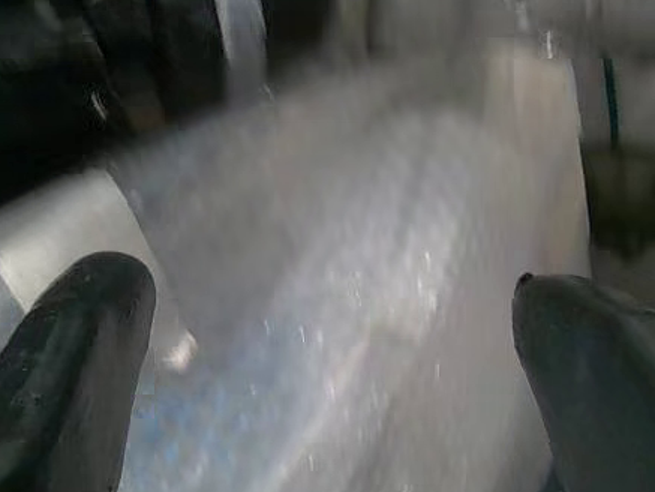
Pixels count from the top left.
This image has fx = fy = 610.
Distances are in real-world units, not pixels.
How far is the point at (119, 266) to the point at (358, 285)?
approximately 5.3 inches
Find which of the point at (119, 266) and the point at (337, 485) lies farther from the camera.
the point at (337, 485)
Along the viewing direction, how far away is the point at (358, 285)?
approximately 8.5 inches
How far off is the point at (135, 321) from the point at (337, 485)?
approximately 5.4 inches
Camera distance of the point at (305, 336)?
approximately 7.8 inches
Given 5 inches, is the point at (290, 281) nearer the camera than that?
no
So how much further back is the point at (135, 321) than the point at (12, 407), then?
approximately 1.2 inches
